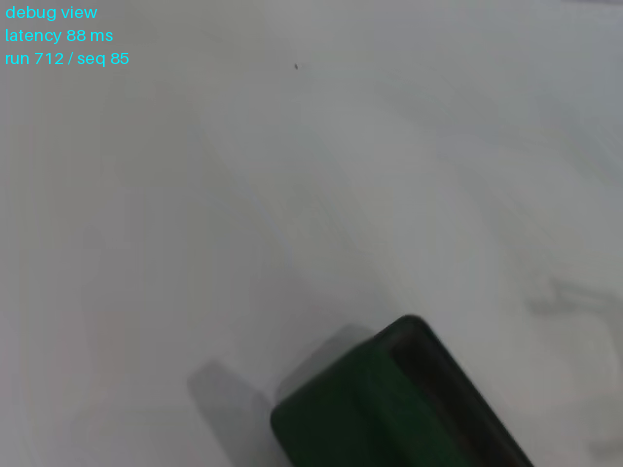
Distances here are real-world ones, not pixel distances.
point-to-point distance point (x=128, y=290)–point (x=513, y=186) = 25.8 cm
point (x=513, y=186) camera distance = 38.6 cm
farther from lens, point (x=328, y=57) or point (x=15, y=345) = Point (x=328, y=57)
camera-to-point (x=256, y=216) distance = 28.4 cm
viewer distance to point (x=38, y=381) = 20.8 cm
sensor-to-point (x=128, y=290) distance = 23.8 cm
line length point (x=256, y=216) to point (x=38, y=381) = 11.9 cm
